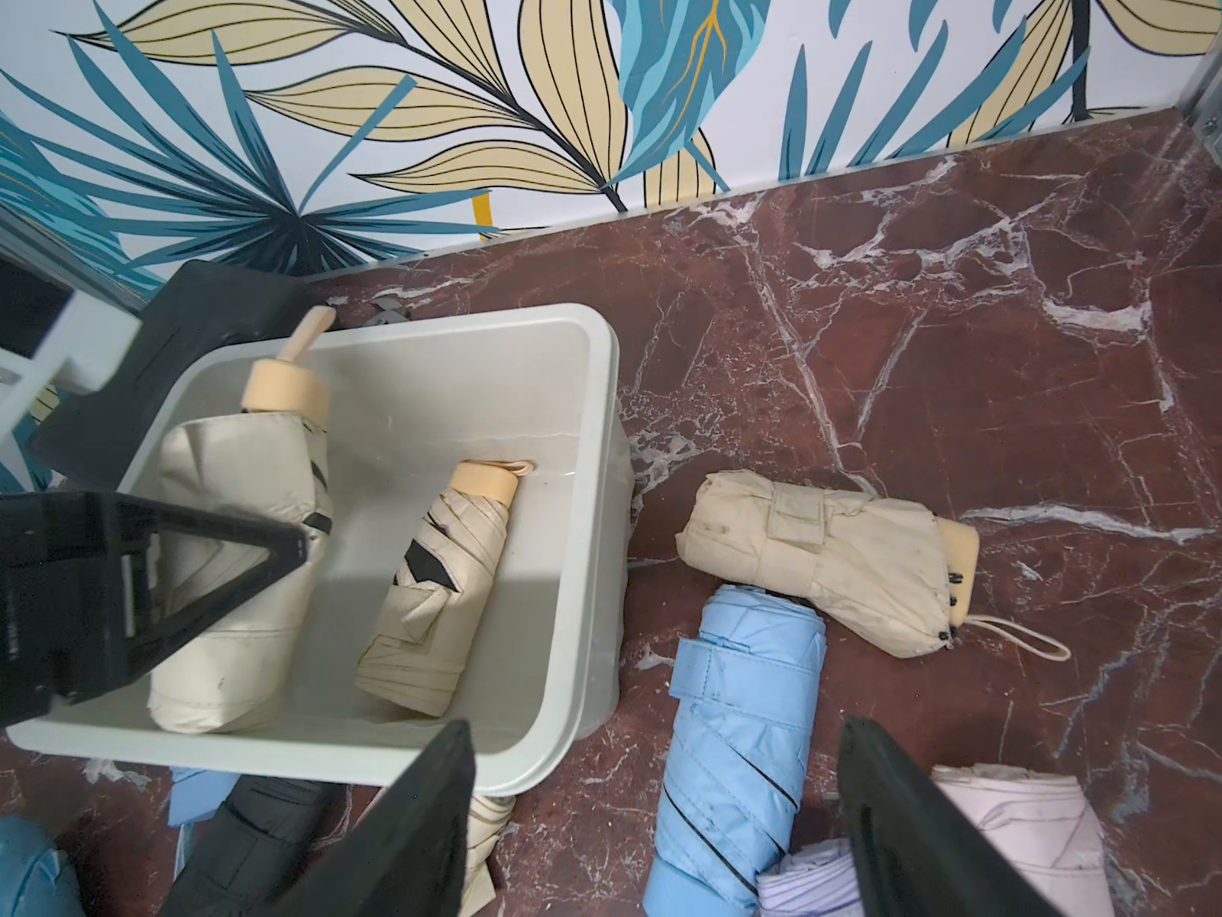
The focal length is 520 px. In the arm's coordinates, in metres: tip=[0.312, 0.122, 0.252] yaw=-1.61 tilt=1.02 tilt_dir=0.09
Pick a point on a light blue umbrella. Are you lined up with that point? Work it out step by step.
Light blue umbrella: at (744, 682)
Going straight down, the gripper lands at: (743, 772)
Gap right in the image: about 0.003 m
Gap up in the image: about 0.039 m
Image right, in the arm's axes = (cos(yaw), sin(yaw)) = (cos(-1.61), sin(-1.61)) = (-0.039, -0.999)
Image up, in the arm's axes = (-sin(yaw), cos(yaw)) = (0.999, -0.039)
Move = gap right * image right + gap up * image up = 0.003 * (-0.039, -0.999) + 0.039 * (0.999, -0.039) = (0.039, -0.005) m
New position = tip + move = (0.312, 0.122) + (0.039, -0.005) = (0.351, 0.117) m
Distance to move = sqrt(0.039^2 + (-0.005)^2) = 0.039 m
Lined up (within 0.02 m)? 0.039 >= 0.02, so no
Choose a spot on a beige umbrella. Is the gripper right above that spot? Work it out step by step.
Beige umbrella: at (866, 555)
Going straight down, the gripper lands at: (743, 772)
Gap right in the image: about 0.075 m
Gap up in the image: about 0.094 m
Image right, in the arm's axes = (cos(yaw), sin(yaw)) = (cos(-1.61), sin(-1.61)) = (-0.039, -0.999)
Image up, in the arm's axes = (-sin(yaw), cos(yaw)) = (0.999, -0.039)
Move = gap right * image right + gap up * image up = 0.075 * (-0.039, -0.999) + 0.094 * (0.999, -0.039) = (0.091, -0.079) m
New position = tip + move = (0.312, 0.122) + (0.091, -0.079) = (0.403, 0.043) m
Distance to move = sqrt(0.091^2 + (-0.079)^2) = 0.121 m
Lined up (within 0.02 m)? 0.121 >= 0.02, so no
